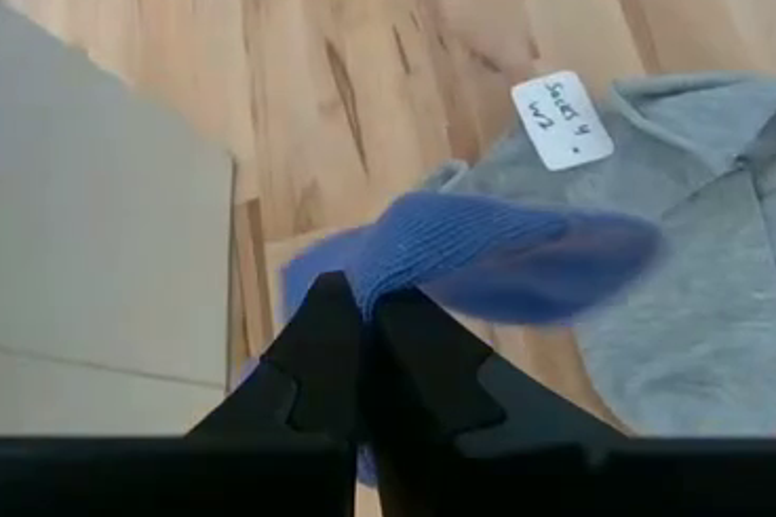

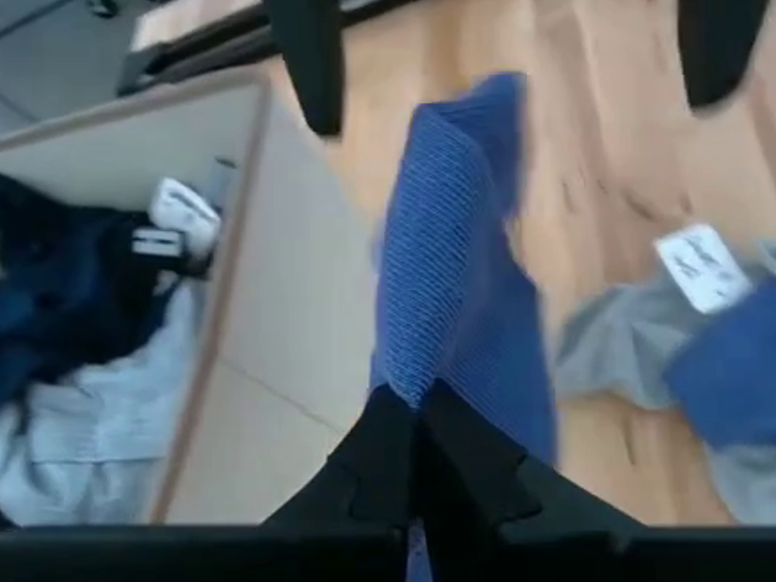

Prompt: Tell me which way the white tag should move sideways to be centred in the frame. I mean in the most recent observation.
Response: Left

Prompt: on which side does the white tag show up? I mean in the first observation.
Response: Right

